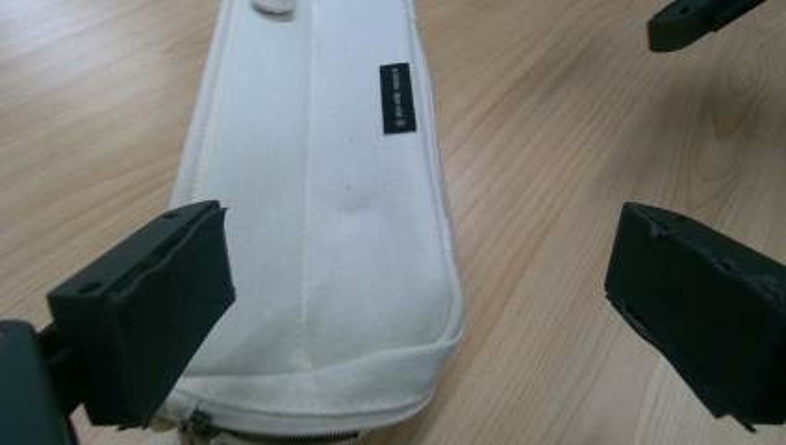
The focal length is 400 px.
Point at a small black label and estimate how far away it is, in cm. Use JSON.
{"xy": [399, 121], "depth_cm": 15.5}
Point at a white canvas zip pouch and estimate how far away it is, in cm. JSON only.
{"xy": [317, 364], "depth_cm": 11.6}
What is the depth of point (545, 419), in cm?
15.7
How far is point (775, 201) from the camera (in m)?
0.231
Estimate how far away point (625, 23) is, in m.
0.309
